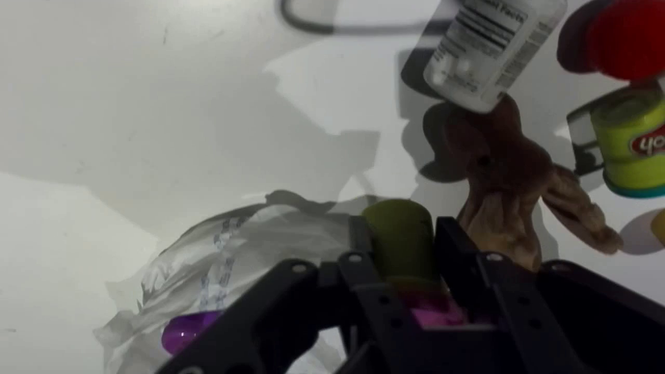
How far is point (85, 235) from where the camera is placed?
1.110 ft

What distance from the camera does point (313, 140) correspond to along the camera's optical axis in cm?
27.4

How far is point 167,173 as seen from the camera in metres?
0.295

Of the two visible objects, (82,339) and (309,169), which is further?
(82,339)

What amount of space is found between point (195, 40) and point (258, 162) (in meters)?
0.093

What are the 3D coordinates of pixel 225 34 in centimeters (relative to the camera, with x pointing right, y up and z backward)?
(-6.7, 9.5, -23.3)

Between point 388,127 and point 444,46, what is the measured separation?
0.236 feet

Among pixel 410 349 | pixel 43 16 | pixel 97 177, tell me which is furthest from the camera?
pixel 97 177

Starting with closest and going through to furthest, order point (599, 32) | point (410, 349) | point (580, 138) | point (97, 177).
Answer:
point (410, 349) → point (599, 32) → point (580, 138) → point (97, 177)

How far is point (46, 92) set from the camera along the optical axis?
260 mm

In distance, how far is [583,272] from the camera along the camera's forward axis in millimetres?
118

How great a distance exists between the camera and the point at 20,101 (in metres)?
0.264

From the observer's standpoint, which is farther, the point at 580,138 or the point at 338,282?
the point at 580,138

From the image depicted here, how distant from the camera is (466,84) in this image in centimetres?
20.2

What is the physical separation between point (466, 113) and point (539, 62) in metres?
0.057

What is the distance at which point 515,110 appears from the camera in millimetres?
230

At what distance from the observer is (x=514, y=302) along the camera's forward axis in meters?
0.096

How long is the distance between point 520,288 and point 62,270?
1.351ft

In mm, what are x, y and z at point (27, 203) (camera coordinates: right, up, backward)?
(-256, -12, -319)

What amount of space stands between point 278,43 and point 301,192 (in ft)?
0.378

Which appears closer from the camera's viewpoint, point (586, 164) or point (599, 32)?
point (599, 32)

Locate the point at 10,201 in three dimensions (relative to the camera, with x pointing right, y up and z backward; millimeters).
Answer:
(-270, -10, -319)

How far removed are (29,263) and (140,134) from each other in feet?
0.675
